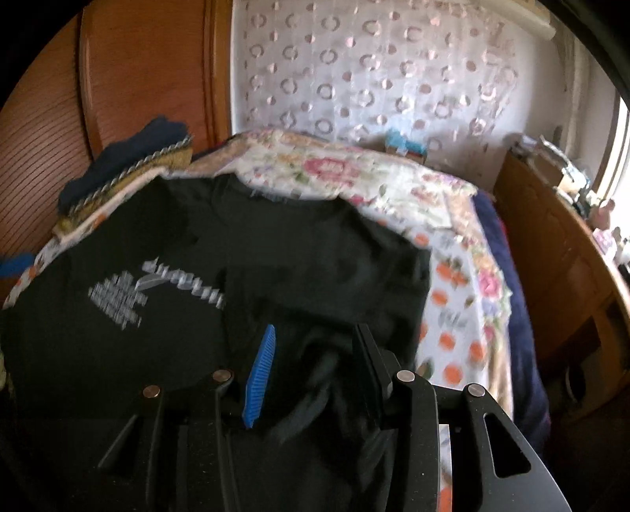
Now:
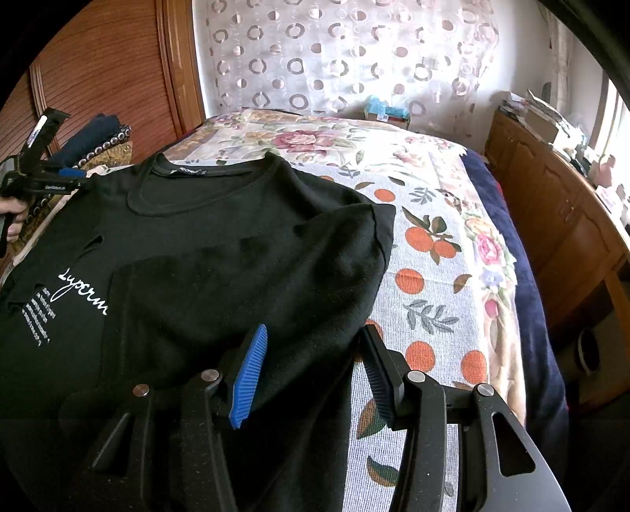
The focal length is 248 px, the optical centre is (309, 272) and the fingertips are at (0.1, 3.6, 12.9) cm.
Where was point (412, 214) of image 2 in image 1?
[441, 254]
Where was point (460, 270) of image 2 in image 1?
[464, 299]
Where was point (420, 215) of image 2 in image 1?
[445, 255]
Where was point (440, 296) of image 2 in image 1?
[446, 320]
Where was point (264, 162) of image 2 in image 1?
[337, 203]
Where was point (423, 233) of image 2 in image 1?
[446, 269]
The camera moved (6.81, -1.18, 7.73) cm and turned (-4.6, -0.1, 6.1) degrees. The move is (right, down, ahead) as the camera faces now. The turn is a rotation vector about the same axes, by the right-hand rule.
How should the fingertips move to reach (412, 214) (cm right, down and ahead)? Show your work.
Same point in image 1: (441, 254)
Lens distortion: too large to triangulate
Depth ≈ 20.0 cm
Right of the camera ≈ 9.1 cm
Down from the camera ≈ -5.1 cm
From the fingertips = (right, down, depth) - fingertips = (9.1, -5.1, 20.0) - (0.1, 3.6, 12.9) = (9.0, -8.7, 7.1) cm
Would the fingertips close on that exact spot? no
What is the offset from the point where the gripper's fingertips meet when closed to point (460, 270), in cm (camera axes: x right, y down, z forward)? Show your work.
Same point in image 1: (464, 299)
Lens distortion: too large to triangulate
Depth ≈ 15.9 cm
Right of the camera ≈ 11.1 cm
Down from the camera ≈ -0.1 cm
From the fingertips = (right, down, depth) - fingertips = (11.1, -0.1, 15.9) - (0.1, 3.6, 12.9) = (11.0, -3.7, 3.0) cm
Would the fingertips close on that exact spot? no
